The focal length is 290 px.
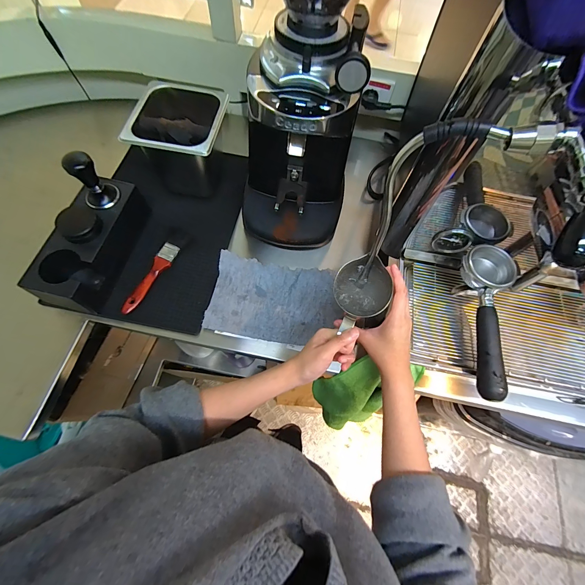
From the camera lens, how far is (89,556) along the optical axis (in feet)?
0.461

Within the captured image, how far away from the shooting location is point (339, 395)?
0.565 metres

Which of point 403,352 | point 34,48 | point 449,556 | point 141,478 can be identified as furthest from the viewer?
point 34,48

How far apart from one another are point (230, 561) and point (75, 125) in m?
1.084

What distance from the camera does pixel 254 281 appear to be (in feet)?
1.855

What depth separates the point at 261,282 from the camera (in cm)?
56.2

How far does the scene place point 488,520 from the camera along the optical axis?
1.118 m

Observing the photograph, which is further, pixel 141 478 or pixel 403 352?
pixel 403 352

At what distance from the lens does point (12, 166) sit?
2.541 ft

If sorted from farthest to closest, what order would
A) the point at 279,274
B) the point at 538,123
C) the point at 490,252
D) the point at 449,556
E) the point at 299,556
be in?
the point at 279,274 → the point at 490,252 → the point at 449,556 → the point at 538,123 → the point at 299,556

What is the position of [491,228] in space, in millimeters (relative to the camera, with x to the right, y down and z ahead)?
(313, -100, 455)

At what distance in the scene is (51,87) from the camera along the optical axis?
75.1cm

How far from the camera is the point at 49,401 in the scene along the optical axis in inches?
18.51

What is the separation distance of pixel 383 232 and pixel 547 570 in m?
1.535

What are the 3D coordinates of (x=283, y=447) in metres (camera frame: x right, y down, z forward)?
(-0.010, 0.176, 0.330)

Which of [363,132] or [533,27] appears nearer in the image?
[533,27]

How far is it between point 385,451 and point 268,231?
41.9 centimetres

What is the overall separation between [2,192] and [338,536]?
1.103m

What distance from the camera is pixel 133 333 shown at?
776 millimetres

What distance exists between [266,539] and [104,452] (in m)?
0.152

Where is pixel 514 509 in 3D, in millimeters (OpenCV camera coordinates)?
(873, 852, 1137)

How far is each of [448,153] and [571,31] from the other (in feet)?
0.444
